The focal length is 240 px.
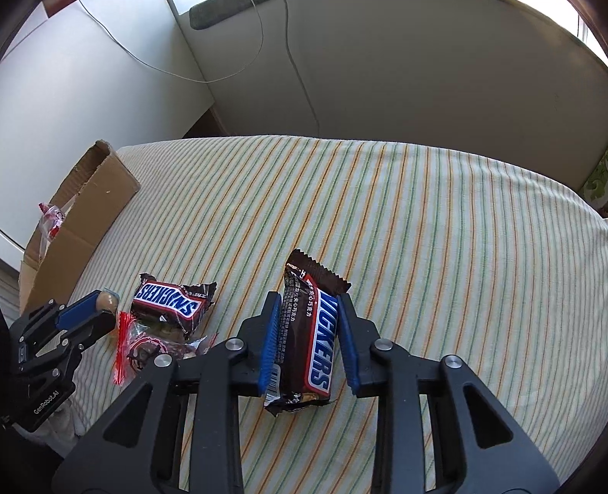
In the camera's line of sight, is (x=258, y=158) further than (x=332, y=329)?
Yes

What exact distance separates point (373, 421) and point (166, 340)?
4.88 inches

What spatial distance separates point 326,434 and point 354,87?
56.0 cm

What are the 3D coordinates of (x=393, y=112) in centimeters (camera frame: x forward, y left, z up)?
(44.2, -20.2, 30.0)

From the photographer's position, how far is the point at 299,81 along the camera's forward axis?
448mm

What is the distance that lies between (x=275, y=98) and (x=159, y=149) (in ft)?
1.208

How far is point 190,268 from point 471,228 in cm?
20.1

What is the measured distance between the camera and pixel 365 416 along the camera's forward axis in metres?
0.098

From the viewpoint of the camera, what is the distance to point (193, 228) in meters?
0.180

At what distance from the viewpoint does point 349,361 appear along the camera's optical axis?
0.076 metres

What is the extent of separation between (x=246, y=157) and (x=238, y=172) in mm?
20

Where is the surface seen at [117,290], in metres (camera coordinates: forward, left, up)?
(0.169, 0.175, -0.043)

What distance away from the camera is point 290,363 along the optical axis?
8.8cm

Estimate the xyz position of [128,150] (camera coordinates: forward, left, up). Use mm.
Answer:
(300, 303, 163)

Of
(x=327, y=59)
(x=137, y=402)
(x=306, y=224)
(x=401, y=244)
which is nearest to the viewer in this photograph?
(x=137, y=402)

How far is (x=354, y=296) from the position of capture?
0.131 meters

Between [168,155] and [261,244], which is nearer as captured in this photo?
[261,244]

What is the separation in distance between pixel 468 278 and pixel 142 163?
0.380m

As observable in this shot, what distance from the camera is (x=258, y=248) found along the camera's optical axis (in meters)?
0.158

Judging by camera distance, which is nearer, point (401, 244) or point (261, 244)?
point (401, 244)

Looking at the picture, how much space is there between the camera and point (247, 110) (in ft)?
1.893

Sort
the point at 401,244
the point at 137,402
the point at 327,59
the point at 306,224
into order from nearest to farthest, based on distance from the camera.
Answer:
the point at 137,402 < the point at 401,244 < the point at 306,224 < the point at 327,59

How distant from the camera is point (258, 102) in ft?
1.767
